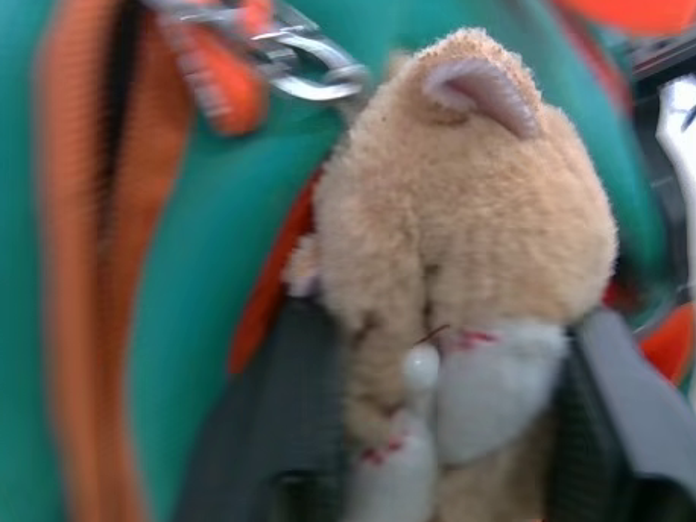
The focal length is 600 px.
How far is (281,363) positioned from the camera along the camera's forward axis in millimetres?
69

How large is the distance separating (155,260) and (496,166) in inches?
1.92

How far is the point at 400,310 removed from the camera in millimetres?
74

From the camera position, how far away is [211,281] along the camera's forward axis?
0.269ft

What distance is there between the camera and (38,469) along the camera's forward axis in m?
0.10

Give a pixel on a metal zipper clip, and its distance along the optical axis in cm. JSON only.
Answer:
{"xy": [284, 47], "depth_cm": 8.5}

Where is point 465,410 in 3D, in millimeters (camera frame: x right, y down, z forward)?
(14, 18, 72)

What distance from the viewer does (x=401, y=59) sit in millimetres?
89

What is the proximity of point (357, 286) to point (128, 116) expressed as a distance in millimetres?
45

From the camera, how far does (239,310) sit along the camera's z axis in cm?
8.2

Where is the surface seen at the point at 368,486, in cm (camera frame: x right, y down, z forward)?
(0.3, 2.7, 7.2)

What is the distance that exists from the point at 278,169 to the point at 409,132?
18mm

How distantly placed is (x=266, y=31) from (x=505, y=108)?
36 mm

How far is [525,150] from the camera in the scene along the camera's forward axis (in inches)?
2.94

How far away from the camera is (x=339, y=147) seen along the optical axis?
3.20 inches

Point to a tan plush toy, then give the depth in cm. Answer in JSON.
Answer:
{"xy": [465, 237], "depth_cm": 7.2}
